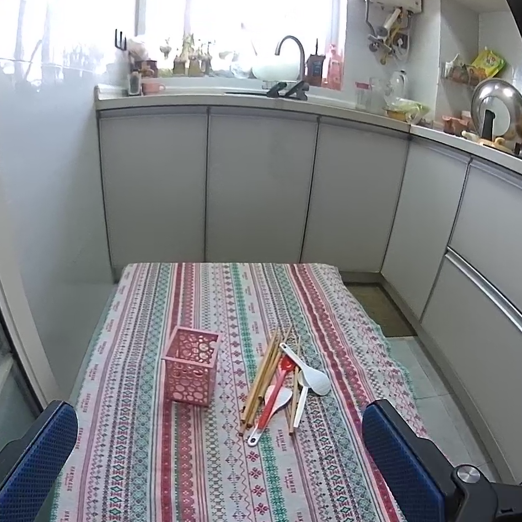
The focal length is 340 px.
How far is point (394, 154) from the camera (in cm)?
114.7
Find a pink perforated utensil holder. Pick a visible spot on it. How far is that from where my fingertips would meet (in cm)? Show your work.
Where the fingertips would meet: pixel (222, 394), depth ~ 13.1 cm
Pink perforated utensil holder: pixel (192, 350), depth ~ 56.0 cm
Ahead = object depth - fingertip depth = 56.0 - 13.1 = 42.9 cm
Right of the fingertips ~ -5.2 cm
Down from the fingertips ~ 3.9 cm
Distance = sqrt(ahead**2 + right**2 + down**2) = sqrt(42.9**2 + (-5.2)**2 + 3.9**2) = 43.4 cm
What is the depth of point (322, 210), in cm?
128.9
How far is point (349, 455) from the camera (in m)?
0.463
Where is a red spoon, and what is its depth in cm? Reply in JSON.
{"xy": [286, 365], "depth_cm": 62.1}
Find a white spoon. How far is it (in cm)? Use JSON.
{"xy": [317, 380], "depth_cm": 58.4}
